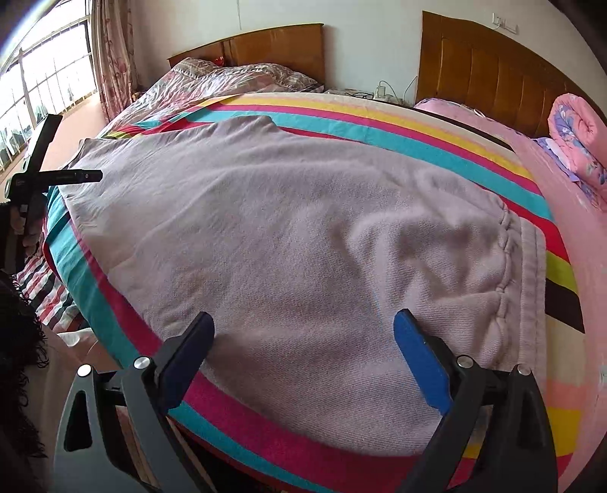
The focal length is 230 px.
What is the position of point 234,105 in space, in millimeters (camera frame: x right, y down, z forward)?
(-174, -350, 466)

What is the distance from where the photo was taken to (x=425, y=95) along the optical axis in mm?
1016

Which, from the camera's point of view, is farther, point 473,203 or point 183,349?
point 473,203

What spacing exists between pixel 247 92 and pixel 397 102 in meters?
0.863

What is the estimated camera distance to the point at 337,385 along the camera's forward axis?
0.100m

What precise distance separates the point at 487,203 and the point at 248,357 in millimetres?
212

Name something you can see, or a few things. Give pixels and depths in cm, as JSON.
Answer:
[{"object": "pants", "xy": [288, 243], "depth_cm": 15.2}]

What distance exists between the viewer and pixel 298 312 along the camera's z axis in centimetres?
12.3

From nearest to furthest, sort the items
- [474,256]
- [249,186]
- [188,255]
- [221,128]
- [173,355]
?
[173,355]
[474,256]
[188,255]
[249,186]
[221,128]

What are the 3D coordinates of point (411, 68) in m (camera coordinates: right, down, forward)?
(0.665, -1.153, 1.034)

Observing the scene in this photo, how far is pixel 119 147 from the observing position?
35.4 centimetres

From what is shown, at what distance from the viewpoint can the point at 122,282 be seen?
0.467 feet

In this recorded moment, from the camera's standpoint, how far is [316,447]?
0.087 m

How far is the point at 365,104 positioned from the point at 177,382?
0.524 meters

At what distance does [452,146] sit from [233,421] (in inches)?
16.78

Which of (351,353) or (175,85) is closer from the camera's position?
(351,353)

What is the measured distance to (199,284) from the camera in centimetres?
13.6

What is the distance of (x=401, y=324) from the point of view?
0.100 metres
